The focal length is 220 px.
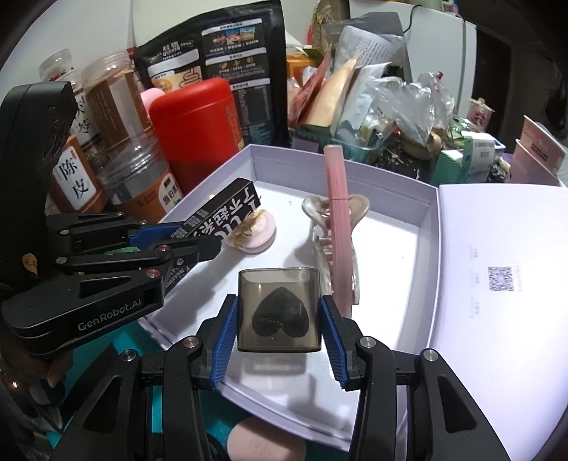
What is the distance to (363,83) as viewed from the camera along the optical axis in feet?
0.784

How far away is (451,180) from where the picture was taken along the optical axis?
8.49 inches

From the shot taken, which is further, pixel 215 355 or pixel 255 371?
pixel 255 371

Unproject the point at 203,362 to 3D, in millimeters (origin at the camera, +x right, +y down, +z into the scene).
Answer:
(-27, 43, 67)

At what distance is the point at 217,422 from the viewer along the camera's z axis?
11.5 cm

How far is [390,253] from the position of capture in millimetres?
192

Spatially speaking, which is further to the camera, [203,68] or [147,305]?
[203,68]

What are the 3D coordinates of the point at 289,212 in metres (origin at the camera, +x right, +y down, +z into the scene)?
(0.012, -0.033, 0.242)

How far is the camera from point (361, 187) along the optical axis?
217mm

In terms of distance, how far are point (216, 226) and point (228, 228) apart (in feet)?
0.035

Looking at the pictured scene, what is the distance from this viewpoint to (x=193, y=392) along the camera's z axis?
0.052m

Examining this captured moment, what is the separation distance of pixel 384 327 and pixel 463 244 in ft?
0.287

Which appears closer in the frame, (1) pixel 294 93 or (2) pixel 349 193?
(2) pixel 349 193

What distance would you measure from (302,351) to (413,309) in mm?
102

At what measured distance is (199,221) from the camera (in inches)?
5.70

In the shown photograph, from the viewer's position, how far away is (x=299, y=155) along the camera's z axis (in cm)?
22.8

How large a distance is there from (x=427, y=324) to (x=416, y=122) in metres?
0.262

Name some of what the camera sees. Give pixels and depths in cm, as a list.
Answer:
- smoky translucent case [279,309]: 10.1 cm
- pink tube [337,220]: 14.4 cm
